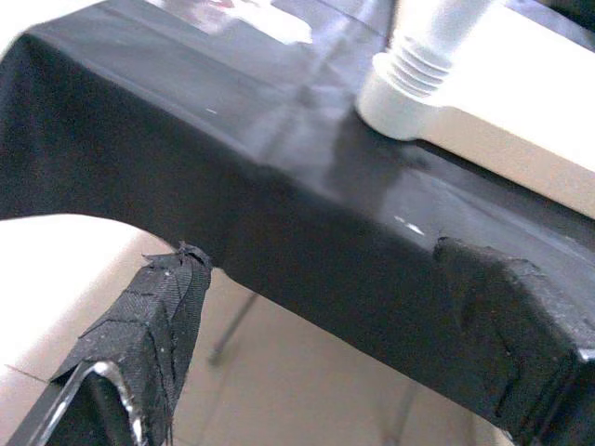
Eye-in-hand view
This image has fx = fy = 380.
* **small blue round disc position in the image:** Not visible.
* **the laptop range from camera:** Not visible.
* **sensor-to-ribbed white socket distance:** 0.24 meters.
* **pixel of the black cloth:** column 187, row 139
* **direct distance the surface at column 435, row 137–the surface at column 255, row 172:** 0.14 meters.
